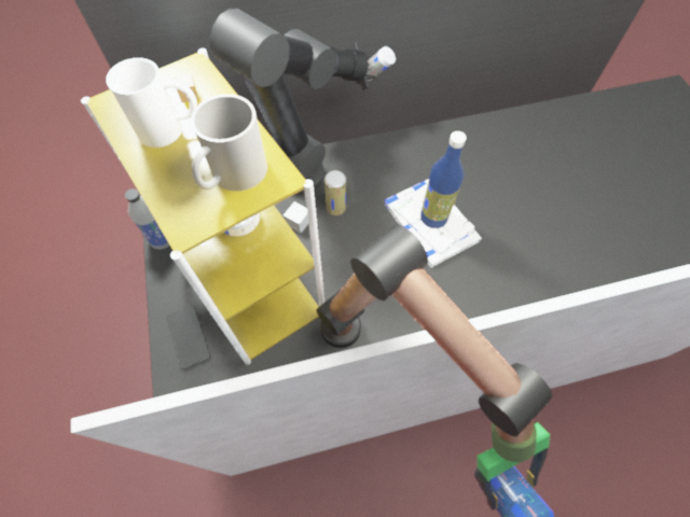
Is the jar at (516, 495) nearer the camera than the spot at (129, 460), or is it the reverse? The jar at (516, 495).
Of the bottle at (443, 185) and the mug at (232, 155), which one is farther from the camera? The bottle.
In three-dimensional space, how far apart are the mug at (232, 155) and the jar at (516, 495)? Approximately 28.8 in.
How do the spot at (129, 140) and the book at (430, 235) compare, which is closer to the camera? The spot at (129, 140).
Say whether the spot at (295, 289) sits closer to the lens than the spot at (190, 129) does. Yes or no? No.
